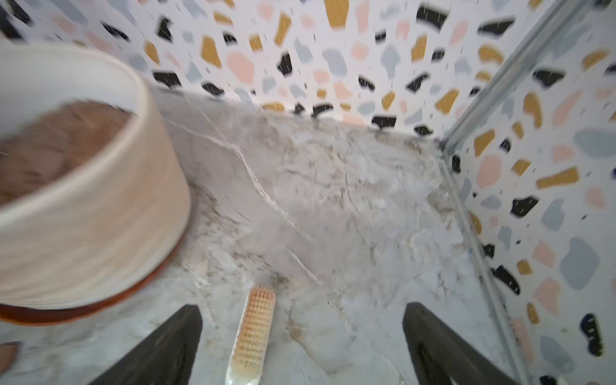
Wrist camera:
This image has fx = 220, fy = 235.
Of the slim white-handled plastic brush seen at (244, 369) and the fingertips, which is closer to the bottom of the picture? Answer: The slim white-handled plastic brush seen at (244, 369).
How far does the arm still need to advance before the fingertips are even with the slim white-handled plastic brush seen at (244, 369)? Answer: 55 mm.
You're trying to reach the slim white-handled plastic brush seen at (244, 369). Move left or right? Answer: Left.
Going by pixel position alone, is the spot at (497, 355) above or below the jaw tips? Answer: Below.
